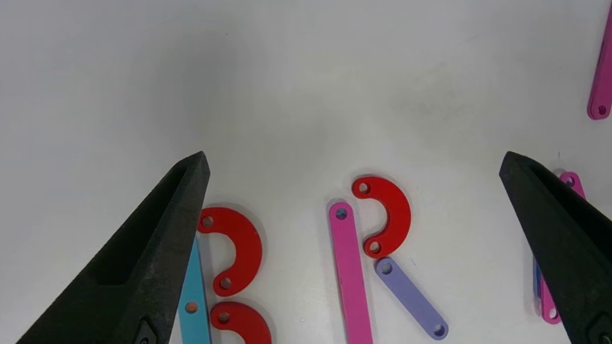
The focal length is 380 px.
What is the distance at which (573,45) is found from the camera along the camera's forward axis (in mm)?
344

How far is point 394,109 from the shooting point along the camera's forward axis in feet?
1.06

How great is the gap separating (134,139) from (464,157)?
27.8cm

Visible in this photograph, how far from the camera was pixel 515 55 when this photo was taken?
33.8cm

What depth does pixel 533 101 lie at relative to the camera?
33.6 centimetres

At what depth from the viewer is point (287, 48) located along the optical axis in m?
0.32

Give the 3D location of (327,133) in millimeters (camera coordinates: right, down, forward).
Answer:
(18, -32, 318)

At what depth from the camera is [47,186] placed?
0.30 m

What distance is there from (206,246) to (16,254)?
140 mm

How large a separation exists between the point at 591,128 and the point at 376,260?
0.795ft

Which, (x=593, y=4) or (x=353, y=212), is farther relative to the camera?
(x=593, y=4)

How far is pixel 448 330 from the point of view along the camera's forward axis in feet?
1.03

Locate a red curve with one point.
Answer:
[393, 215]

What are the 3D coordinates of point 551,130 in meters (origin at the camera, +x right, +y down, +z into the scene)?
(0.228, -0.039, 0.335)

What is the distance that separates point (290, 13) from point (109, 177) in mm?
199

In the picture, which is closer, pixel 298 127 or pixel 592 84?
pixel 298 127

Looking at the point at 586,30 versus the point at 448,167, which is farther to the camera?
the point at 586,30

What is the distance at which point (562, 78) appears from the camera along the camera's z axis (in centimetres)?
34.0

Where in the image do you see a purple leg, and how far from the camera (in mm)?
(412,298), 310 mm
